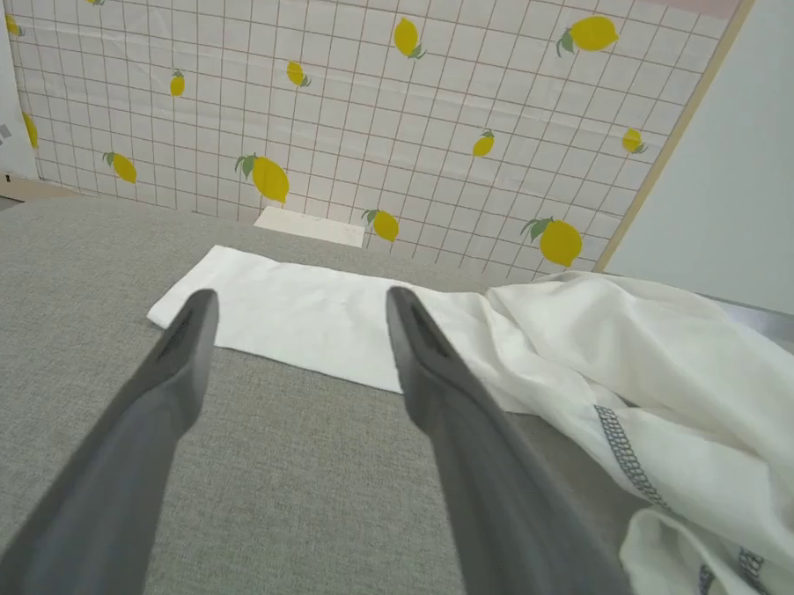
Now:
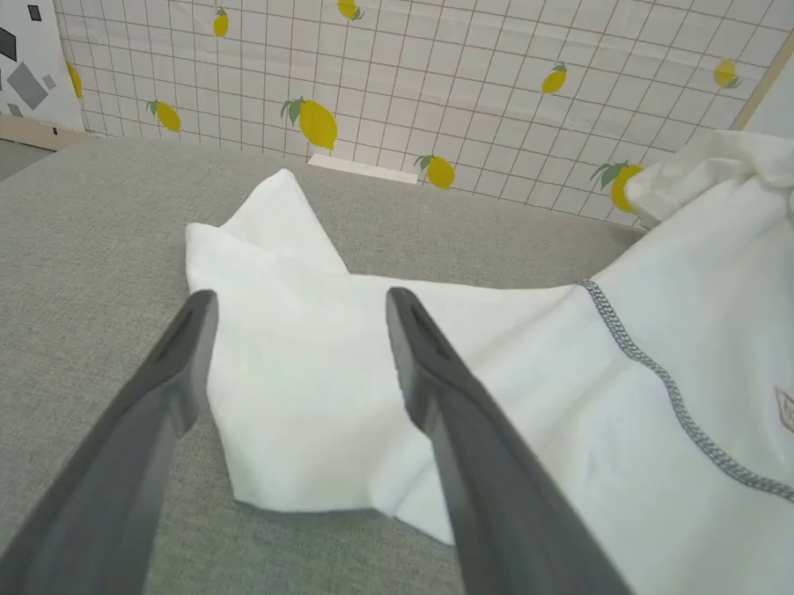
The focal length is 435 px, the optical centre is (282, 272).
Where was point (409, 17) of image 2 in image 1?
[352, 85]
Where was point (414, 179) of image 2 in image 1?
[361, 231]
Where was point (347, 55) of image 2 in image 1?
[296, 117]
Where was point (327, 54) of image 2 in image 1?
[277, 115]
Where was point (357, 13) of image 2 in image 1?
[305, 80]
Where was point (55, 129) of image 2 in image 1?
[7, 177]
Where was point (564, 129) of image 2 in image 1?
[495, 188]
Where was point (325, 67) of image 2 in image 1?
[276, 127]
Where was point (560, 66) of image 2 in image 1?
[487, 132]
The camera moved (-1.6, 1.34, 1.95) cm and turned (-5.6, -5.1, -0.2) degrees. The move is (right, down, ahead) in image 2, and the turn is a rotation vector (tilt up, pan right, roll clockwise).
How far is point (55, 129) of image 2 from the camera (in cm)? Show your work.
Same point in image 1: (7, 177)
Lens distortion: small
Without the rotation = (7, 177) rotated by (5.6, 5.1, 0.2) degrees = (53, 136)
Disparity in y = 136 - 129 = 7 px, too small to triangulate
Depth by eye ~ 110.4 cm
